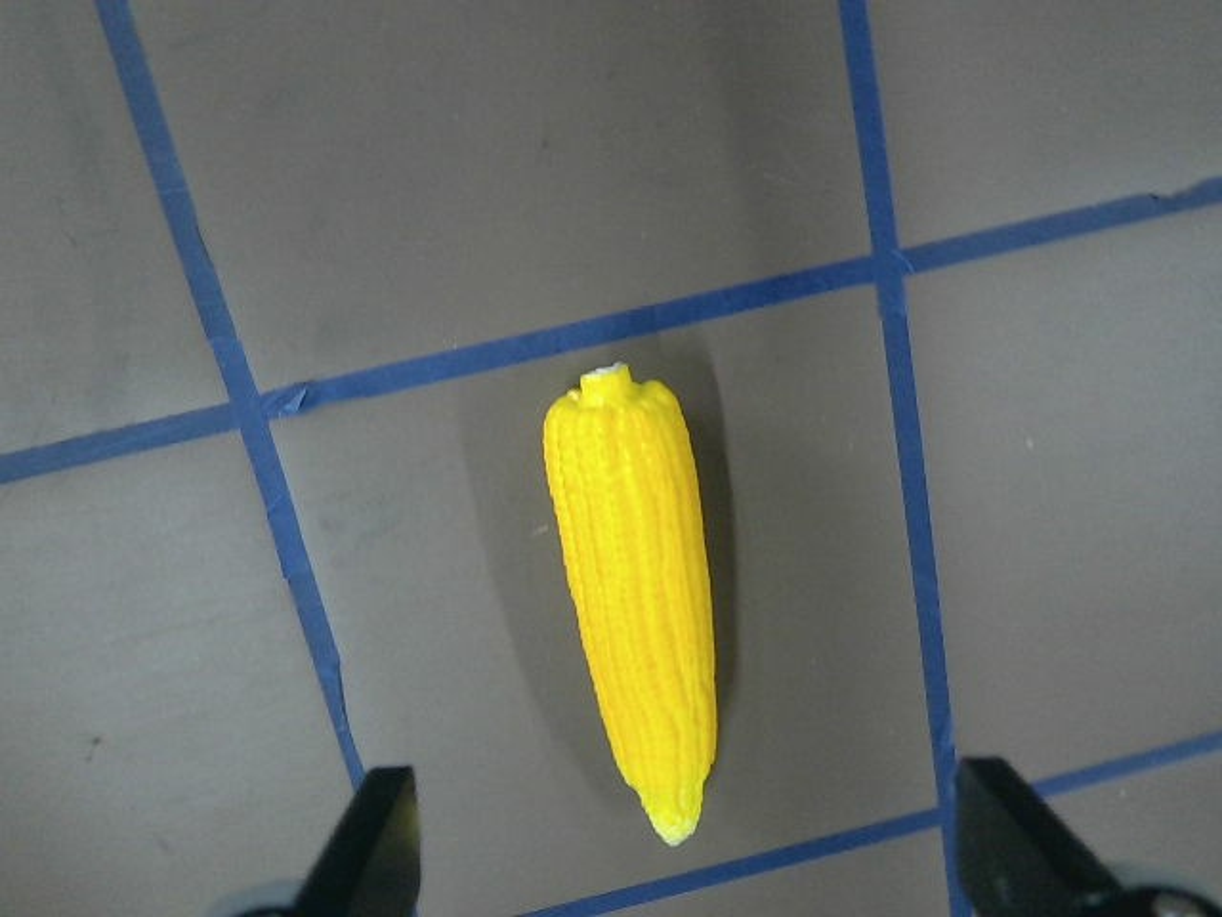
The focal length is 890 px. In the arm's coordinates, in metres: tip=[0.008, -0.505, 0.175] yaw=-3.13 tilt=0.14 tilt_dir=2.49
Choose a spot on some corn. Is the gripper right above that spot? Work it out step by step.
Corn: pixel (631, 610)
Where the gripper would land: (608, 559)
Gap right in the picture ≈ 0.007 m
Gap up in the picture ≈ -0.019 m
Picture right, in the arm's axes = (cos(yaw), sin(yaw)) = (cos(-3.13), sin(-3.13)) = (-1.000, -0.012)
Picture up, in the arm's axes = (-sin(yaw), cos(yaw)) = (0.012, -1.000)
Move = gap right × picture right + gap up × picture up = 0.007 × (-1.000, -0.012) + (-0.019) × (0.012, -1.000) = (-0.007, 0.019) m
Target = tip + move = (0.008, -0.505) + (-0.007, 0.019) = (0.001, -0.486) m
Length of the move = √((-0.007)² + 0.019²) = 0.02025 m
Lined up (within 0.02 m)? 0.02025 ≥ 0.02, so no
